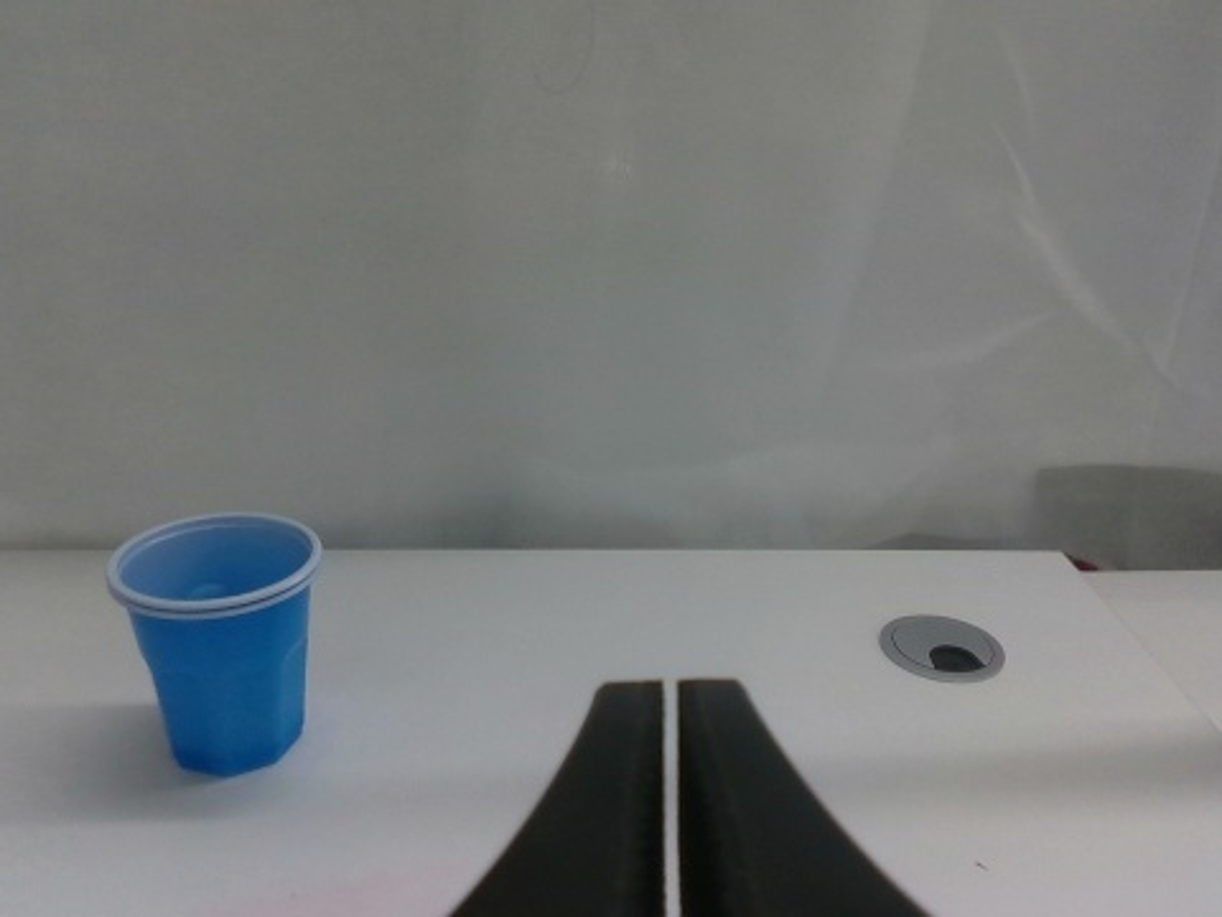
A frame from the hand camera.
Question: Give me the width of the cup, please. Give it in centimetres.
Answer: 5.9

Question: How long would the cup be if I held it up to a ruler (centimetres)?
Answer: 9.3

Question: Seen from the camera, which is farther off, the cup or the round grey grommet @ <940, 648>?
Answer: round grey grommet

